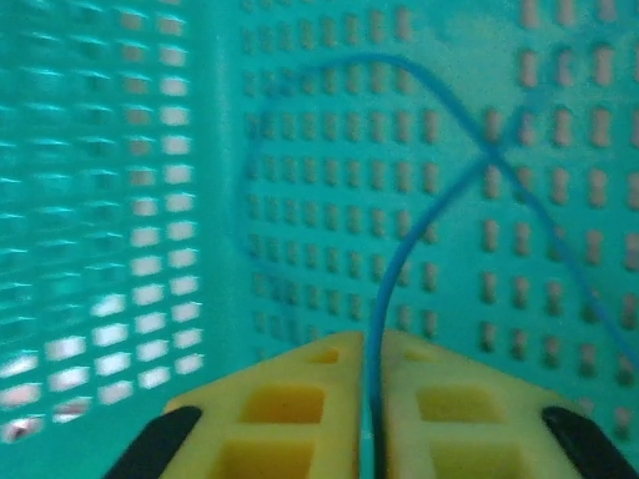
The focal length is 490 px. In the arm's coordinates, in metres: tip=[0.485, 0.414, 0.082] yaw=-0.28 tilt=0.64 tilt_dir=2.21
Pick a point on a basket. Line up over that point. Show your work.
Basket: pixel (618, 30)
Going straight down, the gripper lands at: (468, 280)
Error right in the picture ≈ 0.036 m
Error up in the picture ≈ 0.067 m
Picture right, in the arm's axes = (cos(yaw), sin(yaw)) = (cos(-0.28), sin(-0.28)) = (0.961, -0.276)
Picture up, in the arm's axes = (-sin(yaw), cos(yaw)) = (0.276, 0.961)
Move = error right · picture right + error up · picture up = 0.036 · (0.961, -0.276) + 0.067 · (0.276, 0.961) = (0.053, 0.054) m
Goal = tip + move = (0.485, 0.414) + (0.053, 0.054) = (0.538, 0.468) m
Distance to move = √(0.053² + 0.054²) = 0.076 m
Lined up already (within 0.02 m)? 0.076 ≥ 0.02, so no
